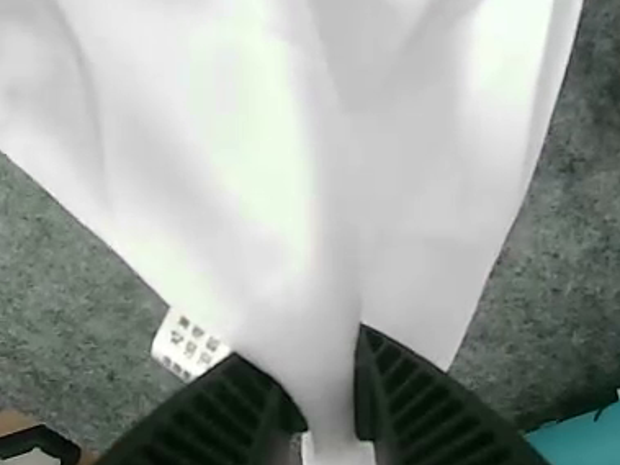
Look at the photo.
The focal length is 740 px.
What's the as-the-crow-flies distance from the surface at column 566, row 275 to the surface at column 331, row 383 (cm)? 11.0
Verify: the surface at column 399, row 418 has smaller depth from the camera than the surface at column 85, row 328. yes
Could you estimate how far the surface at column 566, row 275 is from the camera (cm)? 21.1
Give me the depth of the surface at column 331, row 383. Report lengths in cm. 12.8
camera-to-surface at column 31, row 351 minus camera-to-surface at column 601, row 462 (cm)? 3.6
